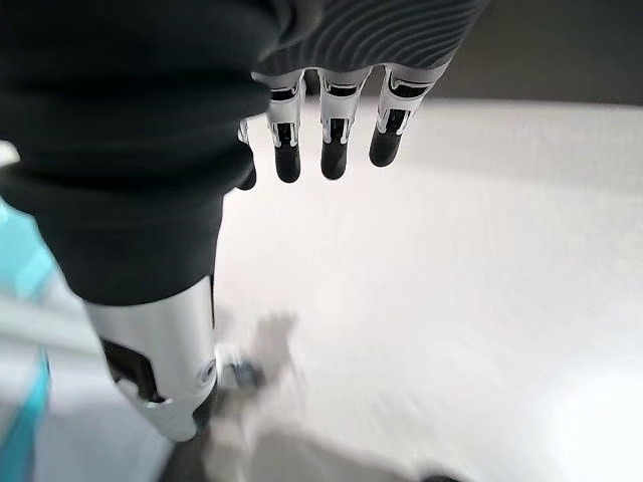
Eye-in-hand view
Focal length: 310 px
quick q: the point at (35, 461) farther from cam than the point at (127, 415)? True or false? false
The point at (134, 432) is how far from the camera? 0.477m
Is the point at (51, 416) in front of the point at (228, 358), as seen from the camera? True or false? true
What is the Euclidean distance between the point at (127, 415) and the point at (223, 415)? 0.261m
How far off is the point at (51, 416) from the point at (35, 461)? 0.055m
